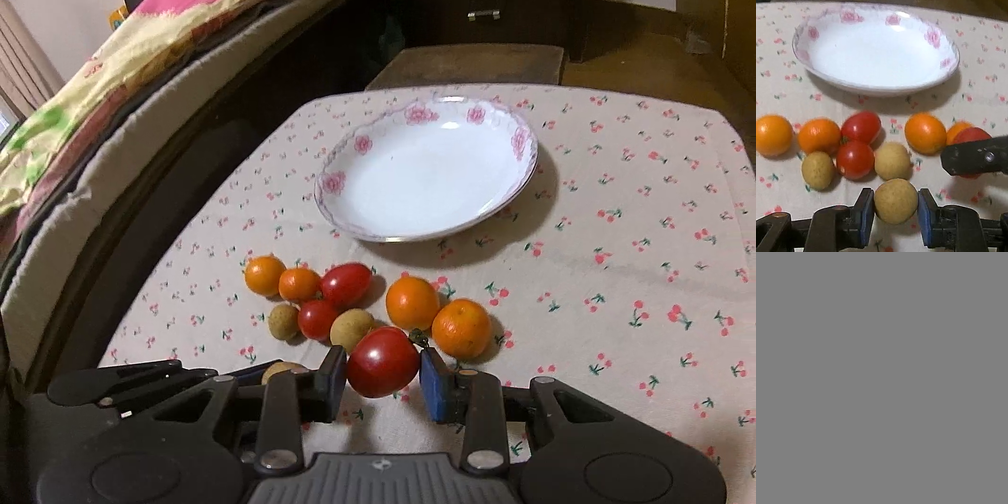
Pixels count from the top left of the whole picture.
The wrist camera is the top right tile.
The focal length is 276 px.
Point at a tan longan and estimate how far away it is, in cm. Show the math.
Location: (896, 201)
Opposite edges: (893, 179), (899, 224)
Size in pixels = sqrt((899 - 893)**2 + (224 - 179)**2) = 45 px
Actual size ~ 2.6 cm
Depth = focal length * actual size / size in pixels = 276 * 2.6 / 45 = 15.9 cm
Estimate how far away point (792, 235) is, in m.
0.095
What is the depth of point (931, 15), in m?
0.432
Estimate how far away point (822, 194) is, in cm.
19.4
